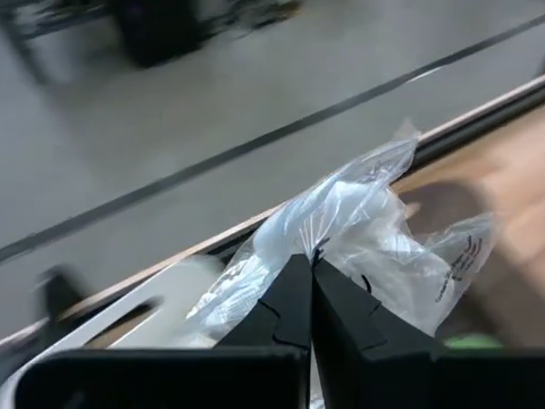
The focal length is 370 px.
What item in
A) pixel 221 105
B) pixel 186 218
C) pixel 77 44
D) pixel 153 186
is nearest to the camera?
pixel 186 218

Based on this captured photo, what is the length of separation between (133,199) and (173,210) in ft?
0.70

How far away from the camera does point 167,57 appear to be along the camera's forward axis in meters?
2.39

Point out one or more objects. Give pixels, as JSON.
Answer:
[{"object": "crinkled clear plastic packet", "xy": [363, 245]}]

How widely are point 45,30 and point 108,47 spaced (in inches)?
15.80

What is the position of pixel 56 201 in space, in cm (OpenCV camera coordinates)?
(-98.1, -1.3, 166.1)

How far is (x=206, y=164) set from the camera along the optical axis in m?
1.72

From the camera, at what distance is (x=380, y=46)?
2267 mm

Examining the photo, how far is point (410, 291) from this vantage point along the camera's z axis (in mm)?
116

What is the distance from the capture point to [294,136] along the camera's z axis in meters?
1.78

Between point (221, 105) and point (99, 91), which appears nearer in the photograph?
point (221, 105)

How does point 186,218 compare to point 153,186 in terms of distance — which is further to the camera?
point 153,186

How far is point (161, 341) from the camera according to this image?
244 millimetres

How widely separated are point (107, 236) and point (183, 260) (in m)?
1.39

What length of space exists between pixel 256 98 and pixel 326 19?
1014 millimetres

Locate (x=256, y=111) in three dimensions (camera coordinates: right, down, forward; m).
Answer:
(-0.088, -0.489, 1.951)

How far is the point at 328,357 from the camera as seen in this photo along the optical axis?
80 millimetres

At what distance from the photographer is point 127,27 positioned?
2.16 meters
